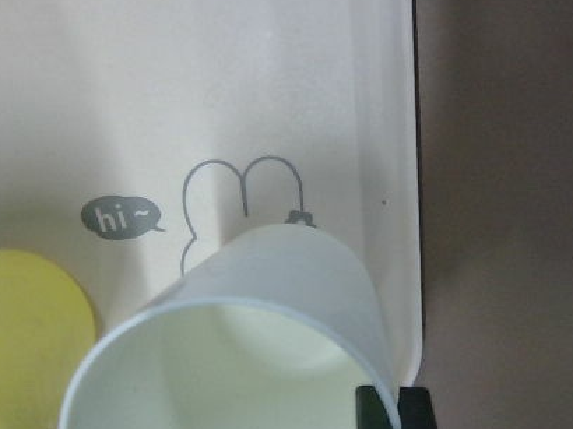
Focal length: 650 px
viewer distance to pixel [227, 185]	25.2 centimetres
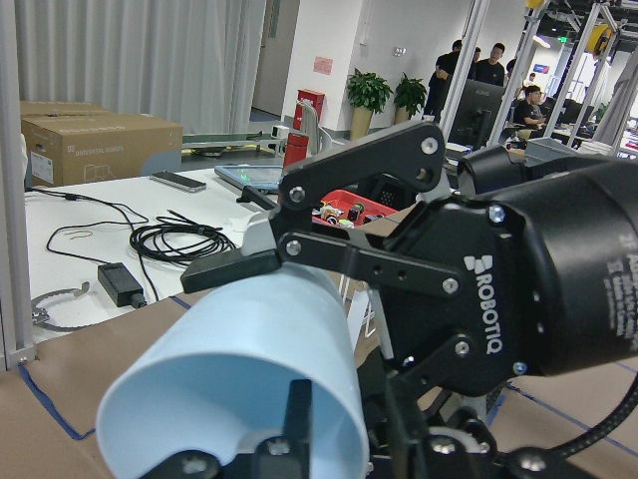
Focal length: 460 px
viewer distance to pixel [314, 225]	17.8 centimetres
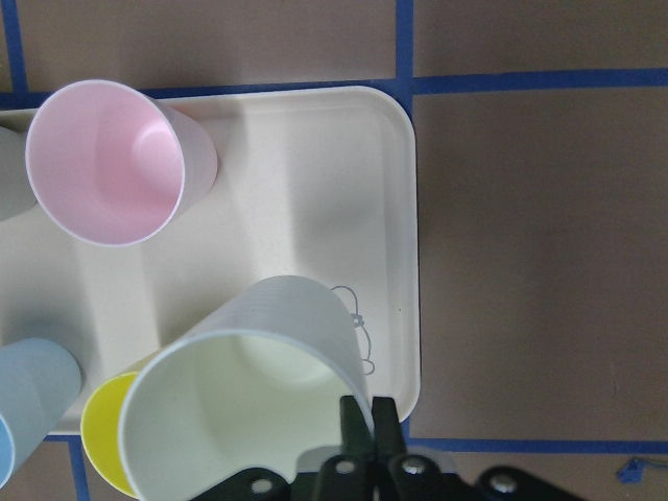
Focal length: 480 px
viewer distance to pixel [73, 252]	32.3 centimetres
